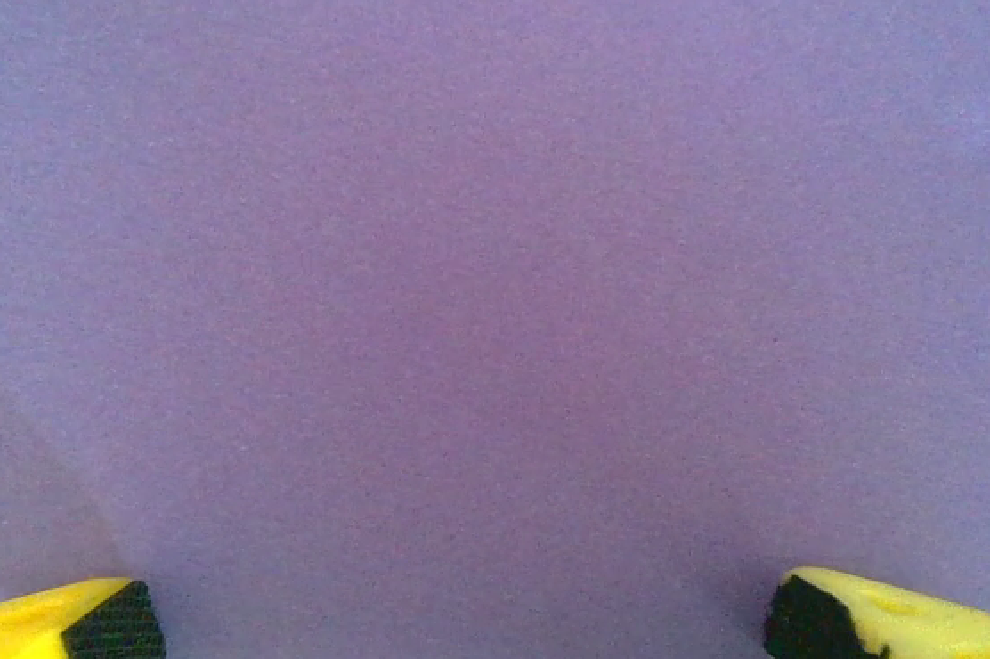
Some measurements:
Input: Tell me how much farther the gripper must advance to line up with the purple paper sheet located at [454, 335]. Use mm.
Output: I'd say 11 mm.
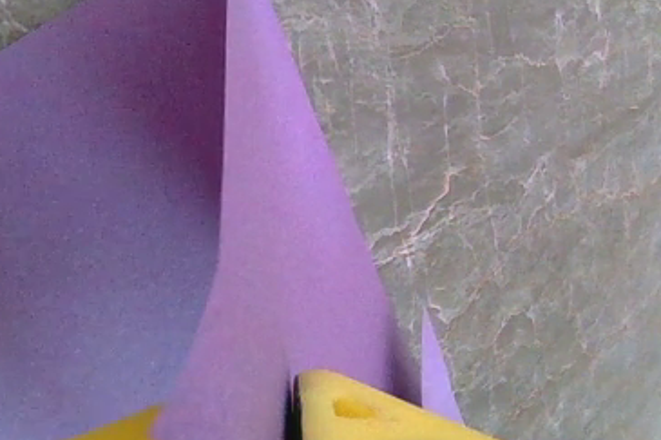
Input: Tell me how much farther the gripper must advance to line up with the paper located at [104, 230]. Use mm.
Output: I'd say 25 mm.
